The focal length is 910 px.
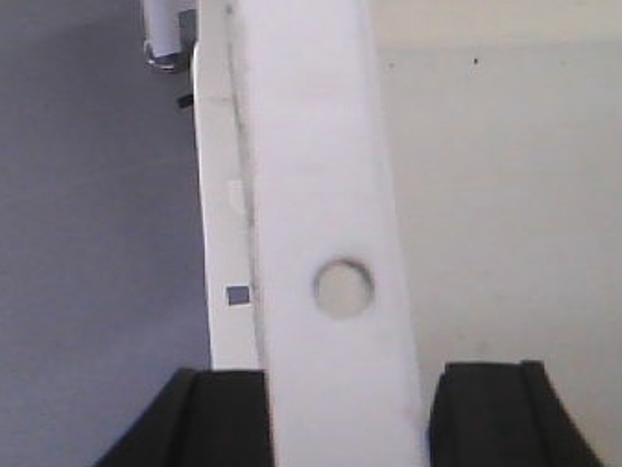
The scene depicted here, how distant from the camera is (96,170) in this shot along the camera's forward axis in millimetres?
1264

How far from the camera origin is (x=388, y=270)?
0.320 ft

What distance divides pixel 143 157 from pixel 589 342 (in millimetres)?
1020

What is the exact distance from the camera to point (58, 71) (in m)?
1.310

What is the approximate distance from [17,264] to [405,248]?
979mm

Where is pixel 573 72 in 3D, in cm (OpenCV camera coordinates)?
(10.2, -6.2, 34.8)

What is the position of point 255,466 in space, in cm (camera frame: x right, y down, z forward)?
(-0.6, 2.4, 9.5)

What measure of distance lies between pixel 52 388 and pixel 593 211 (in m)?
0.965

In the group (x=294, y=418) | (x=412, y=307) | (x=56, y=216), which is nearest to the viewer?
(x=294, y=418)

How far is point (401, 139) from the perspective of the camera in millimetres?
340

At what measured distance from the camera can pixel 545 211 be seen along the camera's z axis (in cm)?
33.4

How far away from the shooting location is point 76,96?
4.260ft

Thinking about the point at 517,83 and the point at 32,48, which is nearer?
the point at 517,83

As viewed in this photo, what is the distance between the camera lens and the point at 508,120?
1.123 ft

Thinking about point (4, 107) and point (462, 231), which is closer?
point (462, 231)

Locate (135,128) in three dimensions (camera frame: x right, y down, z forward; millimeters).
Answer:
(-245, -148, 1289)

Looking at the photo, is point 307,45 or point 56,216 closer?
point 307,45

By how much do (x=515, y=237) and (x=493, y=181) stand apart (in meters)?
0.022

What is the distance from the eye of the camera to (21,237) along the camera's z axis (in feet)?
4.033

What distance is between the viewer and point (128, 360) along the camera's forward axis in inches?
46.81

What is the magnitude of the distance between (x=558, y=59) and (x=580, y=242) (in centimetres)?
7.3

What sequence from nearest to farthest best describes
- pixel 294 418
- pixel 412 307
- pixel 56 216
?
pixel 294 418 < pixel 412 307 < pixel 56 216

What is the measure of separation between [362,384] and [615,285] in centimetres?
25.5
